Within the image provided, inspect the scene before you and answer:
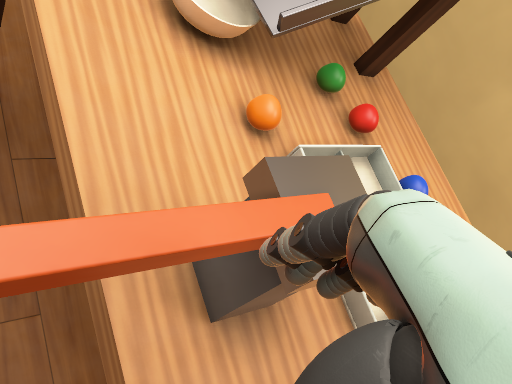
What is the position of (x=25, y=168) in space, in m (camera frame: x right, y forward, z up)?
(-0.645, 1.280, 0.066)

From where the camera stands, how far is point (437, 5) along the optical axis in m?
0.662

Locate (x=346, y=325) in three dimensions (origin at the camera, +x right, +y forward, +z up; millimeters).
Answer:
(97, 488, -142)

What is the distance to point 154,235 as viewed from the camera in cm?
23.9

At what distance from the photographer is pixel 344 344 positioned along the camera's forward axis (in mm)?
100

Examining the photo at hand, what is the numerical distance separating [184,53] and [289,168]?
0.294 meters

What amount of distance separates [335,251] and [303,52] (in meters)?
0.593

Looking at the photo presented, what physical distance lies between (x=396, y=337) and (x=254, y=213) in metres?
0.191

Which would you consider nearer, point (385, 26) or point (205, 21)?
point (205, 21)

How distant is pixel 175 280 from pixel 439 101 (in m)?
1.342

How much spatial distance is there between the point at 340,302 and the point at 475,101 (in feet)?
3.789

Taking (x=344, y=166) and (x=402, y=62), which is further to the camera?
(x=402, y=62)

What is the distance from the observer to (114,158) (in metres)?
0.428

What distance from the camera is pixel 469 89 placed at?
56.04 inches

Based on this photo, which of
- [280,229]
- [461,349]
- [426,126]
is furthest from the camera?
[426,126]

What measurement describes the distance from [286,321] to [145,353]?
0.146m

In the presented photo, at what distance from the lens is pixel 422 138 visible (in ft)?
2.577

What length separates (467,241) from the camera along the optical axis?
104mm

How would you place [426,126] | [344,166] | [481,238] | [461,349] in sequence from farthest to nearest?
[426,126] > [344,166] > [481,238] > [461,349]

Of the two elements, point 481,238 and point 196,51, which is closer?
point 481,238

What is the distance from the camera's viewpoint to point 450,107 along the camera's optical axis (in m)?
1.474

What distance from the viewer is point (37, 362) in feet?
3.525

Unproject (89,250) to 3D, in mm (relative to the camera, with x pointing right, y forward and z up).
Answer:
(-79, 216, -28)
